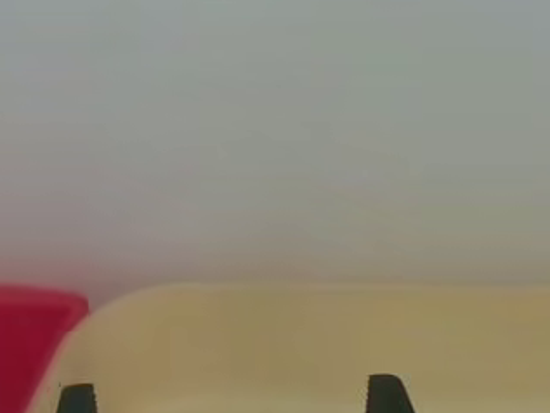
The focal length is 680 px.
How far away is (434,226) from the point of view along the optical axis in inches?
14.85

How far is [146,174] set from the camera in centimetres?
36.6

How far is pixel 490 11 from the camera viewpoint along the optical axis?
309 millimetres

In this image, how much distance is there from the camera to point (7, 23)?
0.329 meters

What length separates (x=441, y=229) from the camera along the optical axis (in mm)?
378

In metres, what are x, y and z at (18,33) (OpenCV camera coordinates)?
(-0.127, -0.086, 0.331)

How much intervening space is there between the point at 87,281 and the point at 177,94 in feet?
0.480

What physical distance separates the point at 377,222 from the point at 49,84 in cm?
18.8

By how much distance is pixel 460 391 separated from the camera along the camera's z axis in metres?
0.353

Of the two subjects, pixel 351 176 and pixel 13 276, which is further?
pixel 13 276

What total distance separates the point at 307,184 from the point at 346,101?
1.99 inches

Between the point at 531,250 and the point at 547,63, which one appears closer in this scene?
the point at 547,63

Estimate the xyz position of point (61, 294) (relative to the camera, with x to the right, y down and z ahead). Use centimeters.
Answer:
(-12.3, 5.1, 38.2)

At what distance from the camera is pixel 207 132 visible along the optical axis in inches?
13.71

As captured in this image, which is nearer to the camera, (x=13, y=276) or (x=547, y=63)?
(x=547, y=63)

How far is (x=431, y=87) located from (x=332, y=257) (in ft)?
0.367

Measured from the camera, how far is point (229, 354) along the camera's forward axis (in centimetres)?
36.8

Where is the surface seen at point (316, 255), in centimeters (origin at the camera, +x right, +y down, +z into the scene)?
(2.3, 2.9, 39.2)

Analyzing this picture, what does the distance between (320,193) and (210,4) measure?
11.4 centimetres

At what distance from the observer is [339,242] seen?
1.266ft

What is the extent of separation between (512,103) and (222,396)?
0.210m
